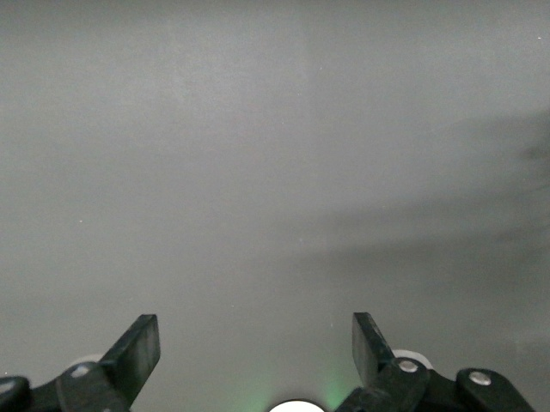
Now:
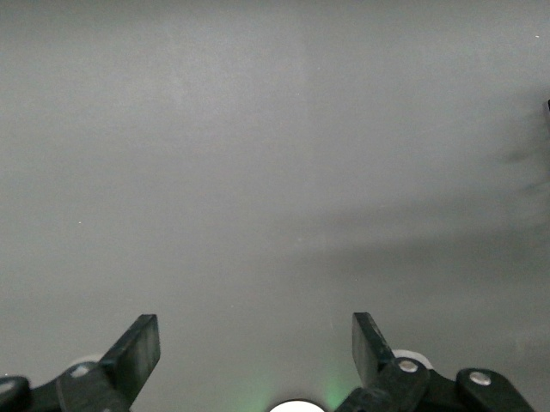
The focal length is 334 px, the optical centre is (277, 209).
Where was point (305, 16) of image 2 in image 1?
[308, 16]
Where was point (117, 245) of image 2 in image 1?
[117, 244]
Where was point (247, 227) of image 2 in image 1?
[248, 227]
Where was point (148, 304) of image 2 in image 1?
[148, 304]
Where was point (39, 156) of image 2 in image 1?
[39, 155]
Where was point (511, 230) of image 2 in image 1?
[512, 231]
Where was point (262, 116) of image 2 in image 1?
[264, 116]
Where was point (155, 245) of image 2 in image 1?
[155, 245]
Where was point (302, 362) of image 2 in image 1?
[302, 362]
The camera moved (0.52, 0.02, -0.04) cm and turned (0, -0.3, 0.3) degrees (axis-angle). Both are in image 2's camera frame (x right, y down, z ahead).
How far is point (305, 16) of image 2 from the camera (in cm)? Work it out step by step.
In image 1: (308, 16)
Lens distortion: small
Without the rotation = (308, 16) rotated by (0, 0.3, -0.3) degrees = (309, 16)
Disparity in x = 309 - 305 = 4 px, too small to triangulate
Depth ~ 52.4 cm
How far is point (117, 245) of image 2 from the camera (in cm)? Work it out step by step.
In image 1: (117, 244)
Lens distortion: small
Without the rotation = (117, 244) rotated by (0, 0.3, -0.3) degrees = (119, 245)
Disparity in x = 119 - 117 = 2 px, too small to triangulate
Depth ~ 61.1 cm
